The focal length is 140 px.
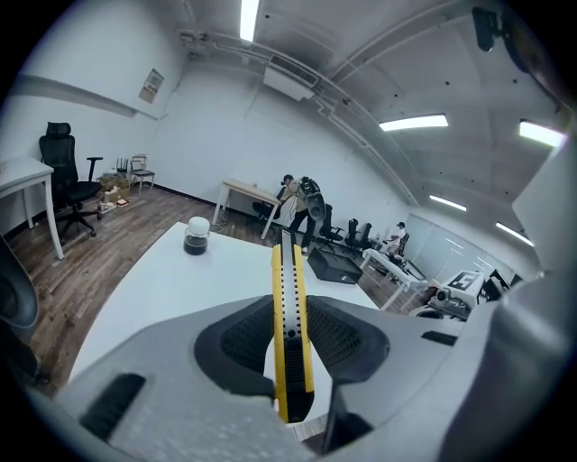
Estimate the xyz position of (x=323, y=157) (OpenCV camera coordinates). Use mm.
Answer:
(819, -1754, 2967)

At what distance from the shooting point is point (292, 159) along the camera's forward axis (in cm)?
282.7

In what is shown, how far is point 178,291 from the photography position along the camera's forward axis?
24.3cm

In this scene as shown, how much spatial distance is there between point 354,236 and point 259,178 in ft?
9.67

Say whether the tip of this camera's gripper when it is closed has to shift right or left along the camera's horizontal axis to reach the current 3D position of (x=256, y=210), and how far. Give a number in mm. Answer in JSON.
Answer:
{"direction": "left", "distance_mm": 655}

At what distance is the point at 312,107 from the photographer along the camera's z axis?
241.8 centimetres

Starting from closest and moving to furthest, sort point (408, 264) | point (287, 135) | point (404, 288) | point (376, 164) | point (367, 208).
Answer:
point (404, 288), point (408, 264), point (287, 135), point (376, 164), point (367, 208)

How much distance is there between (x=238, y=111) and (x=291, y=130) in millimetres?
1178

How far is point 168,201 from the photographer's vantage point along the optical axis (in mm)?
1971

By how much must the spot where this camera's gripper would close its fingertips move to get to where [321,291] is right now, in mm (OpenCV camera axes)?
(112, 171, 360)

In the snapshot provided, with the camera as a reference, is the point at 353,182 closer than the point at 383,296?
No

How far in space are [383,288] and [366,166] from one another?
3219mm

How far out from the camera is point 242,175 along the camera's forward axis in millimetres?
2705

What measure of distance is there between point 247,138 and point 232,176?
33.58 inches

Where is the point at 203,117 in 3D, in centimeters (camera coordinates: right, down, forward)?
(-170.3, -225.9, 197.7)

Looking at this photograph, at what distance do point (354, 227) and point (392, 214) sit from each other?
89.29 inches

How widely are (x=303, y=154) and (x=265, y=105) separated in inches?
53.28

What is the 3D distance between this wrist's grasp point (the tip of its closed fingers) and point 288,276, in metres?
0.02

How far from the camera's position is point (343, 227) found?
13.031 ft

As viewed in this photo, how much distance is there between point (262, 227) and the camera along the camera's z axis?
9.457ft

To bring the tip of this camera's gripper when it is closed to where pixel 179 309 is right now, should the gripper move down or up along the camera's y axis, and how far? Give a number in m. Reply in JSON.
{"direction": "down", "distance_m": 0.106}

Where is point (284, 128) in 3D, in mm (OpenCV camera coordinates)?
(-94, -2187, 2507)

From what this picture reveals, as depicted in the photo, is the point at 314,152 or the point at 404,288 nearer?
the point at 404,288

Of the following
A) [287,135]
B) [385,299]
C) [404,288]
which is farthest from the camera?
[287,135]

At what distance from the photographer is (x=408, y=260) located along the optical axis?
172.7 cm

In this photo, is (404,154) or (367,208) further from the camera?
(367,208)

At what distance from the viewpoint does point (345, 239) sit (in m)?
3.83
